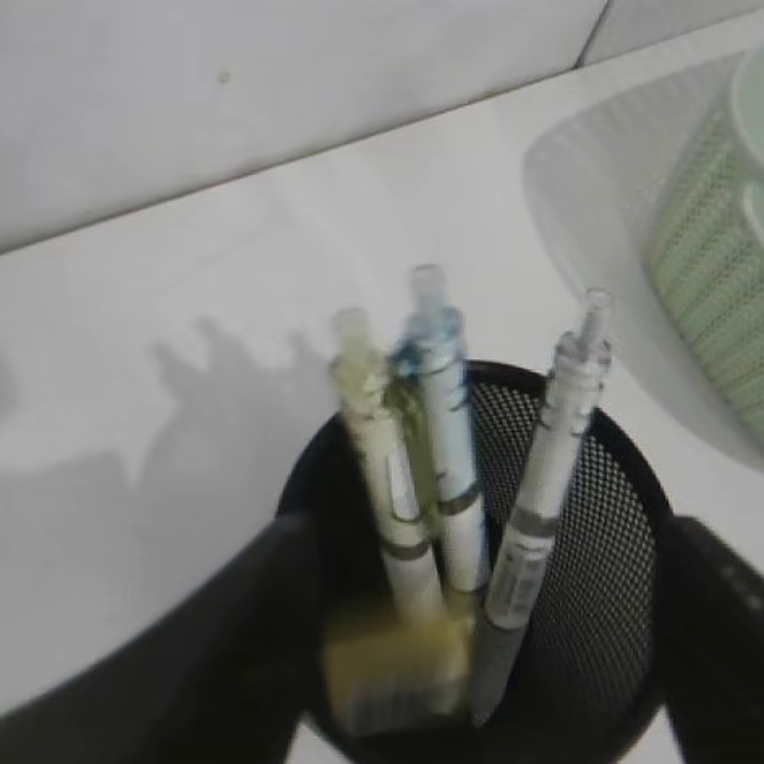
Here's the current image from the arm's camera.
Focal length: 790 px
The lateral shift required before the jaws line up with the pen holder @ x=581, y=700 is 0.021m right.
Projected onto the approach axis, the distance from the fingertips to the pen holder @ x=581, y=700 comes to 0.030m.
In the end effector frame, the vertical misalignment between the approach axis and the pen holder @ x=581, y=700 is 0.049m down.
